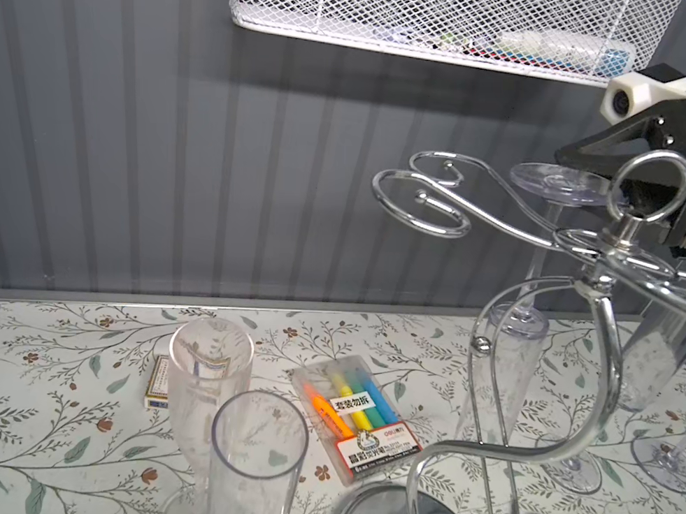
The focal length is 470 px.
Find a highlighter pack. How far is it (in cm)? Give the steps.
Location: (370, 441)
Edges: (329, 361), (383, 467)
Size in the image = sqrt((383 - 329)**2 + (467 - 361)**2) = 119 px
Physical size ~ 13.5 cm
Depth = focal length * physical size / size in the image = 470 * 13.5 / 119 = 53.3 cm
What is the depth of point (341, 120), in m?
0.568
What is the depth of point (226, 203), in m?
0.615
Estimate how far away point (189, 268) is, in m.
0.666
